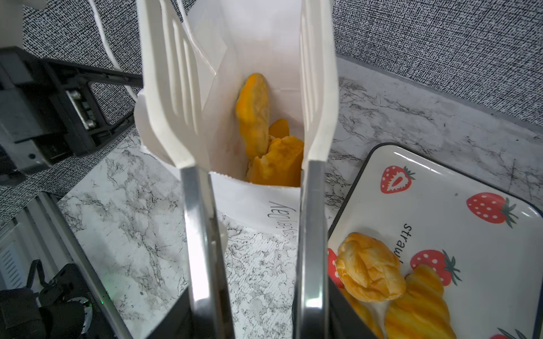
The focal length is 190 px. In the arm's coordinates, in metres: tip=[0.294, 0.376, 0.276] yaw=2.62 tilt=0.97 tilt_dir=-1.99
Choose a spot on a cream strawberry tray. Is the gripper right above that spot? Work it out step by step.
Cream strawberry tray: pixel (449, 223)
Where the gripper would land: (284, 271)
Error right in the image ≈ 0.275 m
Error up in the image ≈ 0.063 m
Image right, in the arm's axes = (cos(yaw), sin(yaw)) = (cos(2.62), sin(2.62)) = (-0.867, 0.498)
Image up, in the arm's axes = (-sin(yaw), cos(yaw)) = (-0.498, -0.867)
Move = error right × image right + error up × image up = 0.275 × (-0.867, 0.498) + 0.063 × (-0.498, -0.867) = (-0.270, 0.082) m
Target = tip + move = (0.294, 0.376) + (-0.270, 0.082) = (0.024, 0.458) m
Distance to move = √((-0.270)² + 0.082²) = 0.282 m
Lined up (within 0.02 m)? 0.282 ≥ 0.02, so no
